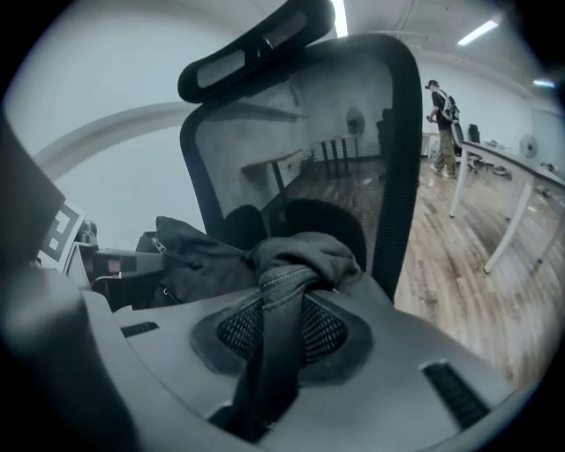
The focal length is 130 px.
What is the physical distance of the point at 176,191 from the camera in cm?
82.4

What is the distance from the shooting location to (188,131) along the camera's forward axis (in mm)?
249

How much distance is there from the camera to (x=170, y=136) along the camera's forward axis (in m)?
0.74

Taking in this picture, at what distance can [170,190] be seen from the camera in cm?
79.0

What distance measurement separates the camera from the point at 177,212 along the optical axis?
0.83 m

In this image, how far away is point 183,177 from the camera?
2.856 feet

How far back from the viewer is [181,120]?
2.589 ft
